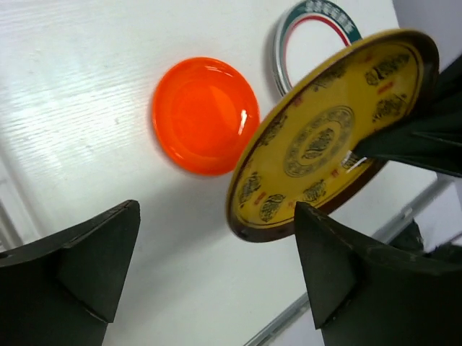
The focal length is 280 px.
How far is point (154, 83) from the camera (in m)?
0.343
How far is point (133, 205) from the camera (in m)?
0.144
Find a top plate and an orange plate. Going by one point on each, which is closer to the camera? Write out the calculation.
Top plate: at (296, 158), depth ≈ 17.6 cm
Orange plate: at (206, 118), depth ≈ 37.1 cm
Depths: 17.6 < 37.1
Closer: top plate
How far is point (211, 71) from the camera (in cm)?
36.8
